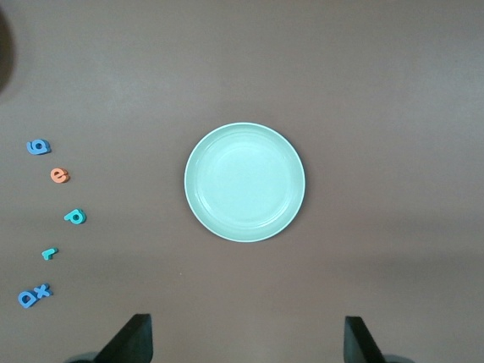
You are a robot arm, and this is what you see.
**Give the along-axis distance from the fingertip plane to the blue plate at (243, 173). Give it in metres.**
0.403 m

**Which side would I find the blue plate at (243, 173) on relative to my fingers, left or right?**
left

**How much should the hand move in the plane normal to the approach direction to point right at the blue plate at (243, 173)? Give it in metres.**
left 0.035 m, up 0.065 m

